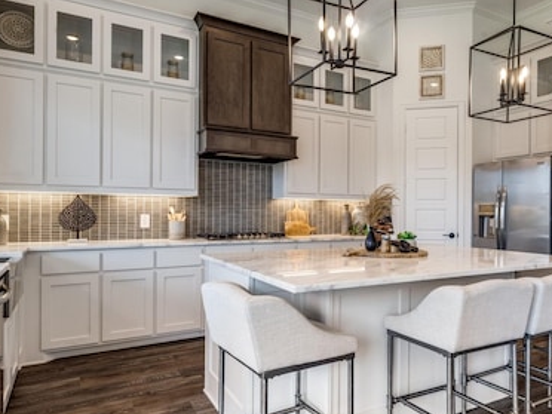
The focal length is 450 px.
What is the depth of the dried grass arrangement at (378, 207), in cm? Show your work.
Edges: (387, 183), (372, 226)
Real size ~ 32.1 cm
Size in the image = sqrt((387 - 372)**2 + (226 - 183)**2) = 46 px
Distance = focal length * real size / size in the image = 450 * 32.1 / 46 = 314.0 cm
